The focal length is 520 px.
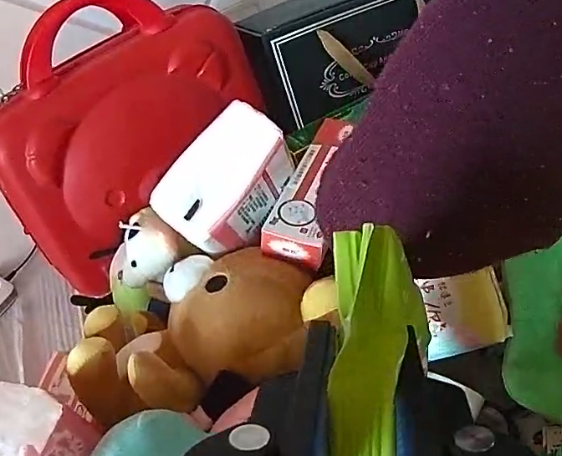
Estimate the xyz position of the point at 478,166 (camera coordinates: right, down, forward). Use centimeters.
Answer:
(6.3, -2.0, 15.4)

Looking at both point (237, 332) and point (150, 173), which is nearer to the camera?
point (237, 332)

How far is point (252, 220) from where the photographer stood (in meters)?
0.332

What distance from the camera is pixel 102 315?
0.344 meters

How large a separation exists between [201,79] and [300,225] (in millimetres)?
237

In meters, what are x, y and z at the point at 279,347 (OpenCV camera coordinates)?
(-0.002, 0.069, 0.289)

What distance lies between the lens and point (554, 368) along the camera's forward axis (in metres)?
0.271

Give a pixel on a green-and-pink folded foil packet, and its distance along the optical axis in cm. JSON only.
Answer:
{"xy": [364, 444], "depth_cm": 9.3}

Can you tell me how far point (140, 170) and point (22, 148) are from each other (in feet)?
0.388

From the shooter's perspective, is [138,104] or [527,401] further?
[138,104]

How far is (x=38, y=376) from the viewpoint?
48.7cm

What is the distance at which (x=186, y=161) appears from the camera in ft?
1.046

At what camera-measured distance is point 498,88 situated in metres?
0.142

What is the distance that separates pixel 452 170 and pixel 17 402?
0.265 m

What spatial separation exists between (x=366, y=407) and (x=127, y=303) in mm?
319

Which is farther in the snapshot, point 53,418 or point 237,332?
point 237,332

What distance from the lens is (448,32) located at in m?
0.146

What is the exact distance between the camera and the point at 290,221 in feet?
1.069
